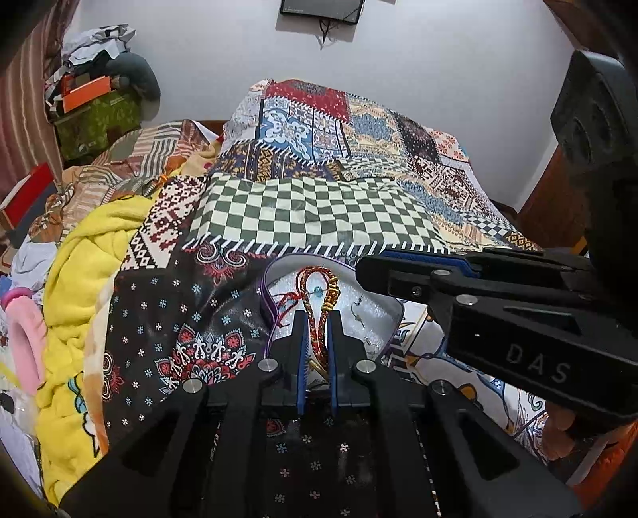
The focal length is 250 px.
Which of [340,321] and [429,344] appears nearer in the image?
[340,321]

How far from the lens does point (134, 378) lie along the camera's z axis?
0.13 m

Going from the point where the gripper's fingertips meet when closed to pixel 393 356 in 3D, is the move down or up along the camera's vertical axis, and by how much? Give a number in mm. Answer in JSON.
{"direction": "down", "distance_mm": 41}

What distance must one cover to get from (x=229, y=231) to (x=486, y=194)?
2.20 m

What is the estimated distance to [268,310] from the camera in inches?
6.06

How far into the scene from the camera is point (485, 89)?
1.04 metres

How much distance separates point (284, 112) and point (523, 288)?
54.6 cm

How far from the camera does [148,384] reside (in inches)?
5.19

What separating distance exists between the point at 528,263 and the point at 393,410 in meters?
0.10

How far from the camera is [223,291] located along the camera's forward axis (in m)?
0.17

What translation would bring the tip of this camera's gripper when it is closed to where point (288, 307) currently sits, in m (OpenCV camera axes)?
(-0.020, -0.002, 0.022)

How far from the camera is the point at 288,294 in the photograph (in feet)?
0.53

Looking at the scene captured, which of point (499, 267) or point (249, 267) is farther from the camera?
point (249, 267)

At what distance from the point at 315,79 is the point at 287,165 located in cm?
106.7

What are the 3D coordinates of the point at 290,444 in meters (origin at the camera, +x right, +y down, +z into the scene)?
(-0.017, 0.109, 0.111)

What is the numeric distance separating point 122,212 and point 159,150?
57.3 cm

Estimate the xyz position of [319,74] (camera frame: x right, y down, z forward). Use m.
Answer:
(-0.001, -1.009, 1.085)

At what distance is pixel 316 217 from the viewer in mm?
235

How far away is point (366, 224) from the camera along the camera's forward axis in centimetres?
23.6

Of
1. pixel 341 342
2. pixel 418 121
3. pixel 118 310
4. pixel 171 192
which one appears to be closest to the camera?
pixel 341 342

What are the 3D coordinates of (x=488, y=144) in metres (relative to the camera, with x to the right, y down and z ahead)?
(1.244, -0.833, 1.357)

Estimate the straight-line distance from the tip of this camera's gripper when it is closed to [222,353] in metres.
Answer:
0.08

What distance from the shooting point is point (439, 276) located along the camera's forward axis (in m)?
0.08

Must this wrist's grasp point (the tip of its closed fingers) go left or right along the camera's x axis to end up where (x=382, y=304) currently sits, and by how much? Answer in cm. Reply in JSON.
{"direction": "right", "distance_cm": 4.4}

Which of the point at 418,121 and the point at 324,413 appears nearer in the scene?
the point at 324,413

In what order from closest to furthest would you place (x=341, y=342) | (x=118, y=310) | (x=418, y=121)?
(x=341, y=342)
(x=118, y=310)
(x=418, y=121)

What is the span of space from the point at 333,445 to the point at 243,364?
3.11 inches
